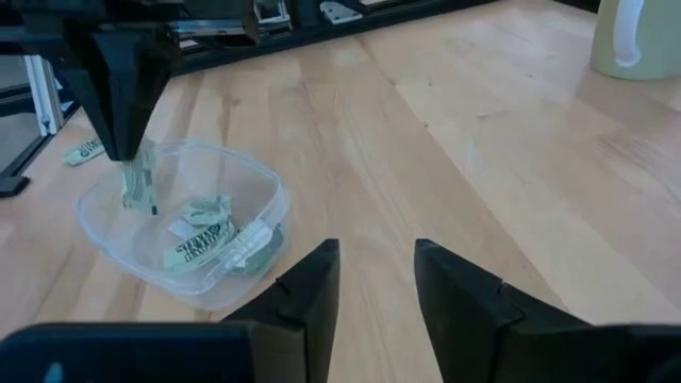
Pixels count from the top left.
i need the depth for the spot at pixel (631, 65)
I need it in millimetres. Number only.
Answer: 308
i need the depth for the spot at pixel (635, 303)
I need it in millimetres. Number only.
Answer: 167
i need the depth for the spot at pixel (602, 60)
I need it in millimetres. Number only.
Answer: 327
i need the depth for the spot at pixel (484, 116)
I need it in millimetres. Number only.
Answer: 311
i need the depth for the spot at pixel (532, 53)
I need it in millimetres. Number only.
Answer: 393
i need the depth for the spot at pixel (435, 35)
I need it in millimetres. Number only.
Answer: 484
